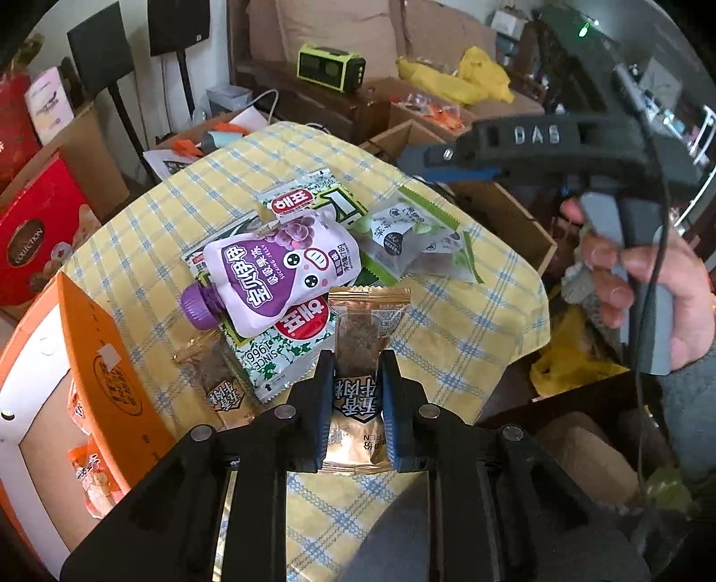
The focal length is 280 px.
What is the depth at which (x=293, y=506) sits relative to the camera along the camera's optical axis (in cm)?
12.6

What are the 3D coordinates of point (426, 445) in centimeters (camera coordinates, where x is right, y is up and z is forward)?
(2.1, -4.7, 7.1)

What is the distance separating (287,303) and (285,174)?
174mm

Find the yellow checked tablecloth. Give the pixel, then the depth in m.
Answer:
(452,323), 0.203 m

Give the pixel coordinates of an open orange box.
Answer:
(90, 385)

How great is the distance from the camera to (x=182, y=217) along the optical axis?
231 mm

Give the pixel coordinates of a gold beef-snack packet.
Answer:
[367,331]

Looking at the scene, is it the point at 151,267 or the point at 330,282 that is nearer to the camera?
the point at 330,282

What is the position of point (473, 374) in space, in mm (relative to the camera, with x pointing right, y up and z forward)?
(84, -61, 177)

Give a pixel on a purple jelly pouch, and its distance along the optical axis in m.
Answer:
(278, 273), 0.173 m

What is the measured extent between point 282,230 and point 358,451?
142mm

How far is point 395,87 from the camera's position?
0.748 meters

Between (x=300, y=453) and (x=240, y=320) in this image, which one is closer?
(x=300, y=453)

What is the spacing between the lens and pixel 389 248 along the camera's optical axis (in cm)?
19.1

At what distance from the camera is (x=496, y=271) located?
0.233 metres

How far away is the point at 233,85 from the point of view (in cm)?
73.6

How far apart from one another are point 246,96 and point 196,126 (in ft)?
0.698

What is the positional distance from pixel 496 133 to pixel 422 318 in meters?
0.141

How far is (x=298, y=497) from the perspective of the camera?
130 mm

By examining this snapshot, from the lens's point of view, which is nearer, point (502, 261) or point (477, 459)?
point (477, 459)

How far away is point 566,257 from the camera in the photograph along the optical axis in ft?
2.862
